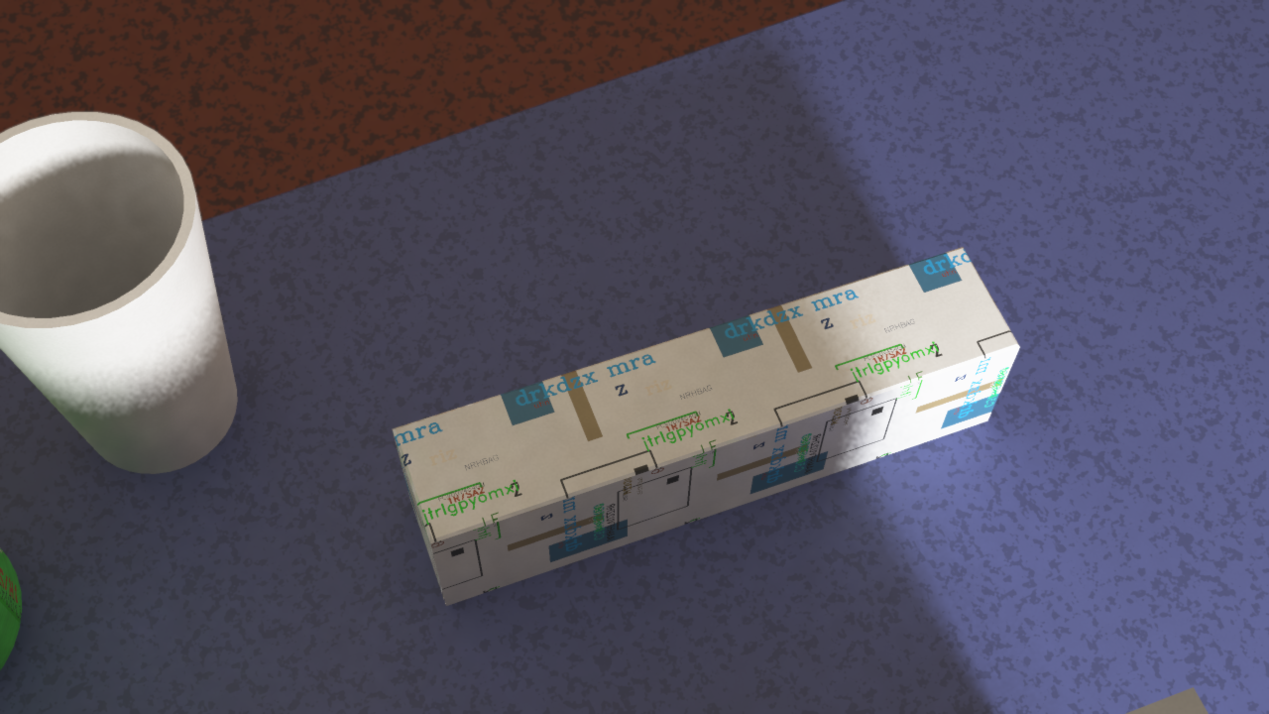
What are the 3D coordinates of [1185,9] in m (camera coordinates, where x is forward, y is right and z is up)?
(0.600, 0.206, 0.130)

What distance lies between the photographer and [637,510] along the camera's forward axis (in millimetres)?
470

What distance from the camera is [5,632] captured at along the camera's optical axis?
45.9cm

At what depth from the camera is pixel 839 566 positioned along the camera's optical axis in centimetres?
48.7

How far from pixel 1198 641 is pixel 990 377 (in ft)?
0.33

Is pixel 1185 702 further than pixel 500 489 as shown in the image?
No

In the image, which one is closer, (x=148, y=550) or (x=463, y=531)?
(x=463, y=531)

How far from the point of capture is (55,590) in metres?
0.48

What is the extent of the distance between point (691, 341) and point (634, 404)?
0.03 m

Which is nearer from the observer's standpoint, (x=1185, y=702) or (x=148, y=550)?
(x=1185, y=702)

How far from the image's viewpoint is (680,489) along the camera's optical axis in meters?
0.47

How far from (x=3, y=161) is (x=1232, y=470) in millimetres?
377

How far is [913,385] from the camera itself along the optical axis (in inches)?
18.36

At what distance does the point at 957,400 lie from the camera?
0.49 metres

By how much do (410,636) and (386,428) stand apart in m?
0.07

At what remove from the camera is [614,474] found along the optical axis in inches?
17.64

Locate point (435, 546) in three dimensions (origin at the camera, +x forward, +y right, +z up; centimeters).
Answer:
(44.1, -5.5, -5.2)

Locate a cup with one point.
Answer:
[90, 252]
